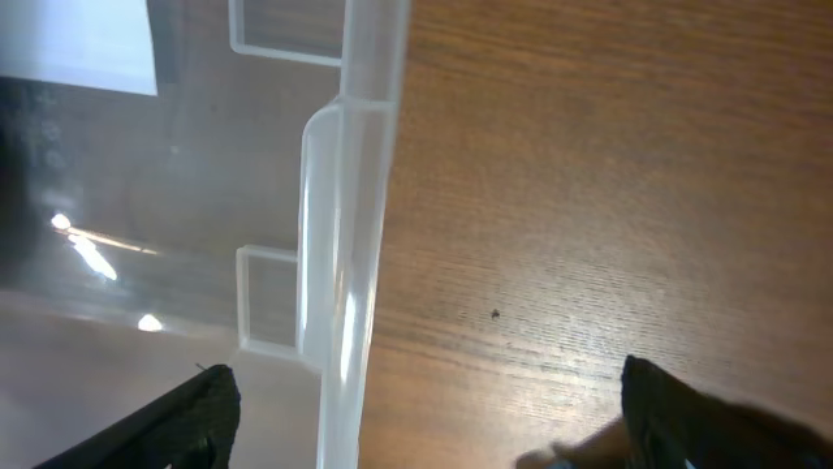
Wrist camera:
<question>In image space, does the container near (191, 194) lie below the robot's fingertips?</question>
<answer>no</answer>
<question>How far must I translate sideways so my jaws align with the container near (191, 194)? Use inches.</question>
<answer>left 4.9 in</answer>
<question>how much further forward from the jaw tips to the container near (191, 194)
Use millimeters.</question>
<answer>~149 mm</answer>
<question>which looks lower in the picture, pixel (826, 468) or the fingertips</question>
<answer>pixel (826, 468)</answer>
